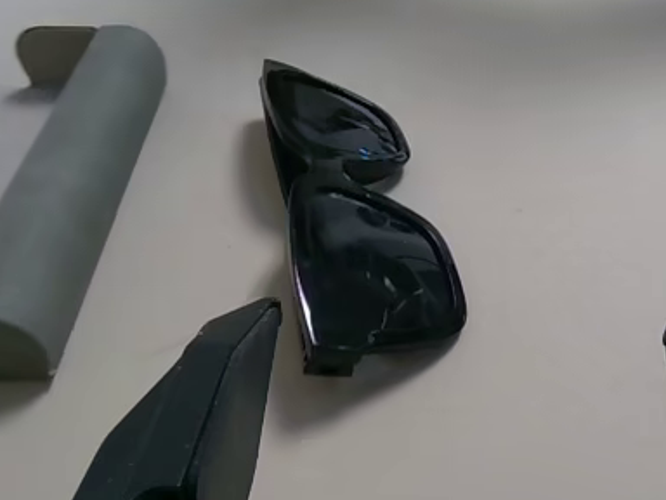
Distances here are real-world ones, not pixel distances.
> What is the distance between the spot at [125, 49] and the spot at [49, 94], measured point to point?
4.9 cm
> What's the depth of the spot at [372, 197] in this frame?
22.0 cm
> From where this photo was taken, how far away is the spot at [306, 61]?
32.2 cm
